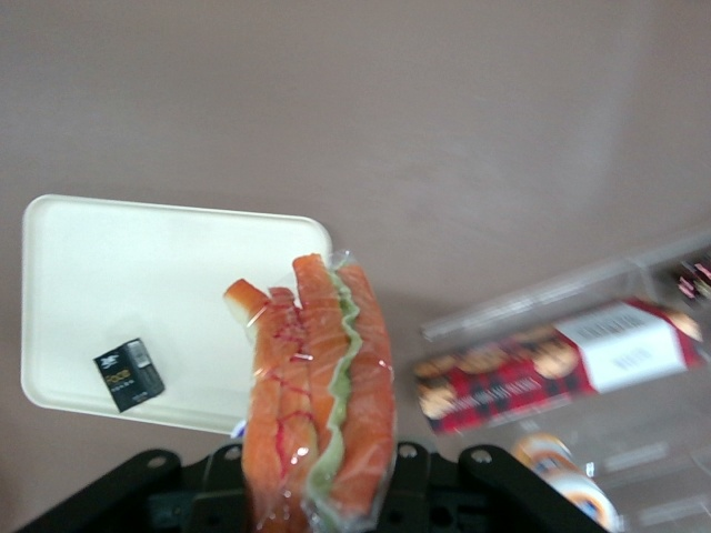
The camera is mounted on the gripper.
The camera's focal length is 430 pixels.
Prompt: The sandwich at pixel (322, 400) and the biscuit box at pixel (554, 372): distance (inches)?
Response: Approx. 12.0 in.

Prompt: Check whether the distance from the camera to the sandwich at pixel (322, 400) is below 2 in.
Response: No.

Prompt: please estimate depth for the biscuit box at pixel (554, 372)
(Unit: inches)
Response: Approx. 14.4 in.

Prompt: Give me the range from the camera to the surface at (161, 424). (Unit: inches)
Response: Approx. 20.9 in.

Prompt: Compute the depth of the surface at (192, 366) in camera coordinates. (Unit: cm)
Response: Approx. 51.9 cm.

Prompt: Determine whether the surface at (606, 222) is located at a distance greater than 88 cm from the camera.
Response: No.

